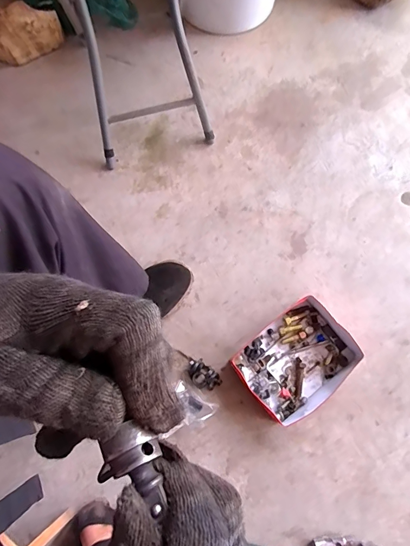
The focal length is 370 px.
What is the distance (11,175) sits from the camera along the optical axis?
11.55 inches

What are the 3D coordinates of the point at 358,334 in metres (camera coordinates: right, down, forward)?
(0.305, 0.123, 0.735)

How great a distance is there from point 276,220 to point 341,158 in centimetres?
21.7

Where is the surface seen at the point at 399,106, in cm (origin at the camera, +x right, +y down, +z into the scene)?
(45.8, -39.0, 86.6)

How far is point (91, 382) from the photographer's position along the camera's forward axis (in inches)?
6.36

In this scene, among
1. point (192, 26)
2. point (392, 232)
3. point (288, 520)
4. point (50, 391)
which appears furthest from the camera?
point (192, 26)

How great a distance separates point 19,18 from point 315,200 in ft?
2.379

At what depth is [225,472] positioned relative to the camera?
2.227 ft

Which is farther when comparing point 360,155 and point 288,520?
point 360,155

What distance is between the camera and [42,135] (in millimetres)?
867

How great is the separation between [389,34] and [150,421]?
1108 mm

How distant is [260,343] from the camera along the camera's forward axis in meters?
0.725

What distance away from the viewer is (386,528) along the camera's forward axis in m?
0.662

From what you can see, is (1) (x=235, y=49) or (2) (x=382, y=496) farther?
(1) (x=235, y=49)

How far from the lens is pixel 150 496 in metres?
0.162

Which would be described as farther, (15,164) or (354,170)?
(354,170)

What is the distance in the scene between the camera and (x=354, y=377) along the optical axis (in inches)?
28.29

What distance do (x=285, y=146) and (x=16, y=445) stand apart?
828mm

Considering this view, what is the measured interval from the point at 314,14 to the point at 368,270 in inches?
26.61

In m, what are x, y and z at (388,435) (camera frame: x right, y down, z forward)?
(0.347, 0.308, 0.698)

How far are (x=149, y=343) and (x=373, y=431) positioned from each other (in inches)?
27.21

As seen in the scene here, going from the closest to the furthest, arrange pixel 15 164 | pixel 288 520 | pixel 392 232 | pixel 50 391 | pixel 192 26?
pixel 50 391
pixel 15 164
pixel 288 520
pixel 392 232
pixel 192 26

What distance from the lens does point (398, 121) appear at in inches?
33.81
